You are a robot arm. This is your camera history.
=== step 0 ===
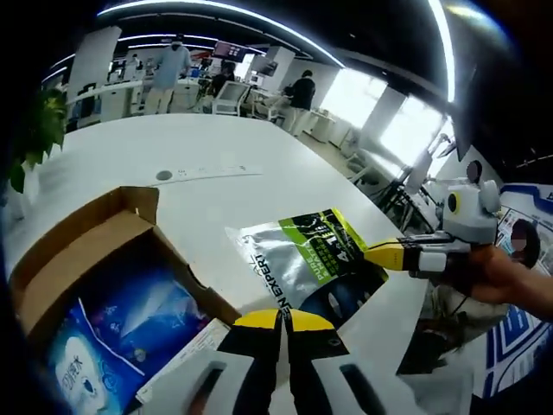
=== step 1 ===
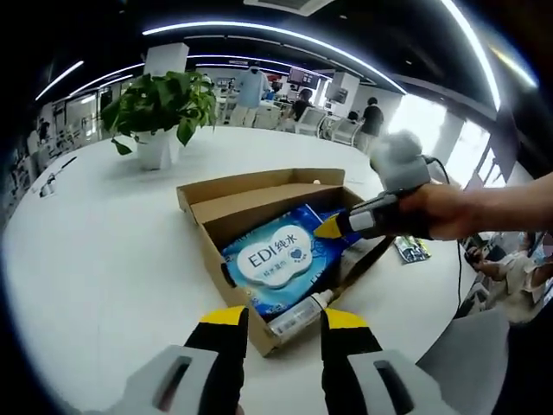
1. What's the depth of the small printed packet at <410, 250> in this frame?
about 40 centimetres
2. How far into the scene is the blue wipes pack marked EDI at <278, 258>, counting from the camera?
about 24 centimetres
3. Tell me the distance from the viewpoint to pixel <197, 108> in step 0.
about 206 centimetres
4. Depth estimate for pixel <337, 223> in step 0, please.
about 20 centimetres
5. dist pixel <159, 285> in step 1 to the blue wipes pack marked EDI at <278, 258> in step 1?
about 18 centimetres
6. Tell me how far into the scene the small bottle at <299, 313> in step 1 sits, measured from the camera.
about 20 centimetres
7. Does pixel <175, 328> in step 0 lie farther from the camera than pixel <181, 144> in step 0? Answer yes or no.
no
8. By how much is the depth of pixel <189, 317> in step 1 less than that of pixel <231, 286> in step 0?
5 centimetres
